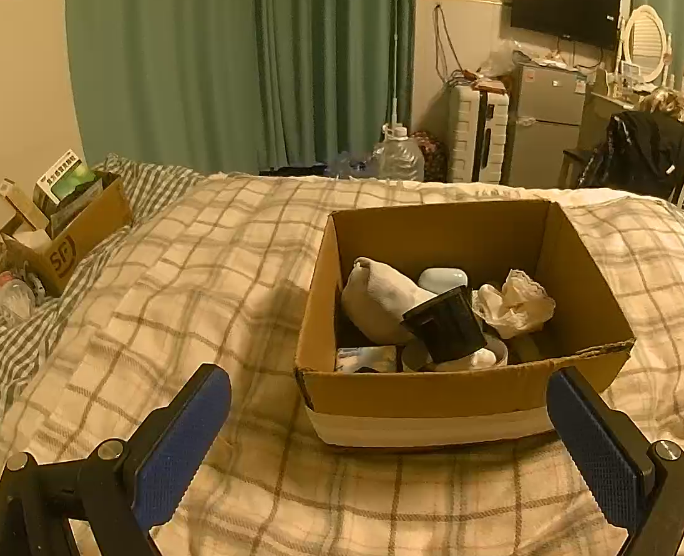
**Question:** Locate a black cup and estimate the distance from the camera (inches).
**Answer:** (445, 325), 10.8in

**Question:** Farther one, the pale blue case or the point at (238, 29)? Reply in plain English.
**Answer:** Between the pale blue case and the point at (238, 29), the greater distance from the camera belongs to the point at (238, 29).

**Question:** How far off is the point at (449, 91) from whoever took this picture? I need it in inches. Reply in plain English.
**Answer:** In this image, the depth of the point at (449, 91) is roughly 76.6in.

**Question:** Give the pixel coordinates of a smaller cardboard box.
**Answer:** (68, 231)

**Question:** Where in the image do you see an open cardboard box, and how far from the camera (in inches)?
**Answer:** (464, 396), 8.2in

